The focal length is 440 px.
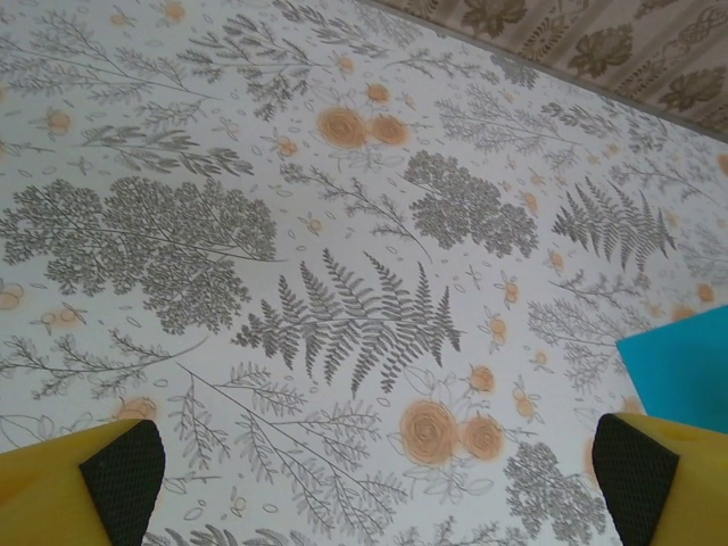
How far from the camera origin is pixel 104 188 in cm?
27.5

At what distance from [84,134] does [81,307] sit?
4.60 inches

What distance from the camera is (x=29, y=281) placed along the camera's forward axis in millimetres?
243

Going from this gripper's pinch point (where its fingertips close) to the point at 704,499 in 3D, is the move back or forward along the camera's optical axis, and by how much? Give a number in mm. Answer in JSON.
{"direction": "back", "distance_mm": 30}

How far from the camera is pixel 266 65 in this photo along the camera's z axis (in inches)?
13.95

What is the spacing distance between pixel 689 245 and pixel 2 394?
57.8 centimetres

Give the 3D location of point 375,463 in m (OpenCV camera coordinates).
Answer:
(0.005, 0.116, 0.271)

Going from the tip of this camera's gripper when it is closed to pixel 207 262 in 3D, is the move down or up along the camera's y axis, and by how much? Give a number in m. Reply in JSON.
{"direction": "up", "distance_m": 0.042}

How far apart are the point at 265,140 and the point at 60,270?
0.159 meters

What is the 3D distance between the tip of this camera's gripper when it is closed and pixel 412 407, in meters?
0.207

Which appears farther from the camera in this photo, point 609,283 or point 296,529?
point 609,283

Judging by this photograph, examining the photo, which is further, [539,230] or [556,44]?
[556,44]

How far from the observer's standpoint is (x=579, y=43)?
1.578ft

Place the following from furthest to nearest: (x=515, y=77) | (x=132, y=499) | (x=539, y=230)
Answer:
(x=515, y=77), (x=539, y=230), (x=132, y=499)

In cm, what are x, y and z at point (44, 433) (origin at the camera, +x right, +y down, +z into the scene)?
(-16.3, 8.1, 22.1)

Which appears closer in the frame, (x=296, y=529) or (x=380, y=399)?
(x=296, y=529)

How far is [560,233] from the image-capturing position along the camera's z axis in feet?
1.305

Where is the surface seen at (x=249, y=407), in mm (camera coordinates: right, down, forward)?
(-69, 78, 258)

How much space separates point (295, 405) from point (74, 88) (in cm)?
25.5

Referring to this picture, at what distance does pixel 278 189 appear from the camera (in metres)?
0.317

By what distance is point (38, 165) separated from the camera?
267 millimetres

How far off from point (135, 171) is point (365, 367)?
19.7 centimetres

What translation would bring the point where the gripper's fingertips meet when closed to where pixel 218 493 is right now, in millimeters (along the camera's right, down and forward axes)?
(-82, 84, 144)

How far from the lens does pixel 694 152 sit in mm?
526

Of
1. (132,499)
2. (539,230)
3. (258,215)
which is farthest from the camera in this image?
(539,230)

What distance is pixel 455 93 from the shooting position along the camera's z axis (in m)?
0.419

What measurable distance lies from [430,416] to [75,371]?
0.692 feet
